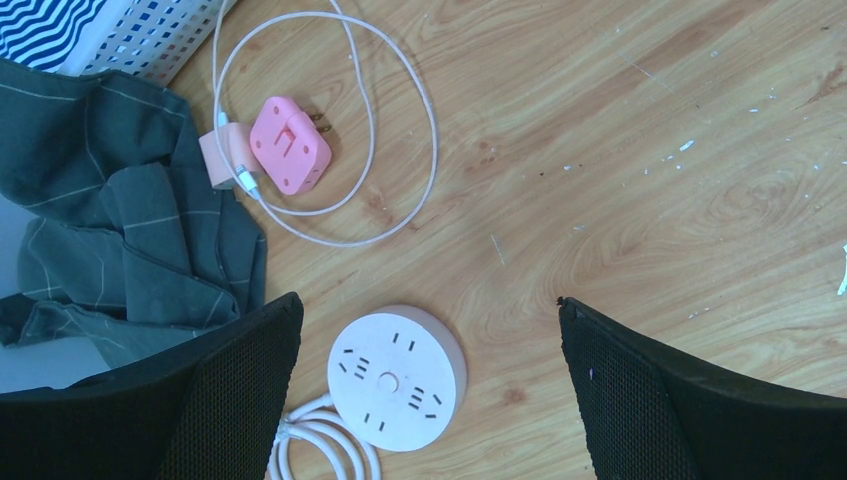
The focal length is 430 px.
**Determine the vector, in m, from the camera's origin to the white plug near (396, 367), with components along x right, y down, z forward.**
-0.025, 0.086, 0.302

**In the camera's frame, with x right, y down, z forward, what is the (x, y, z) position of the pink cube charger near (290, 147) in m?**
-0.106, -0.073, 0.324

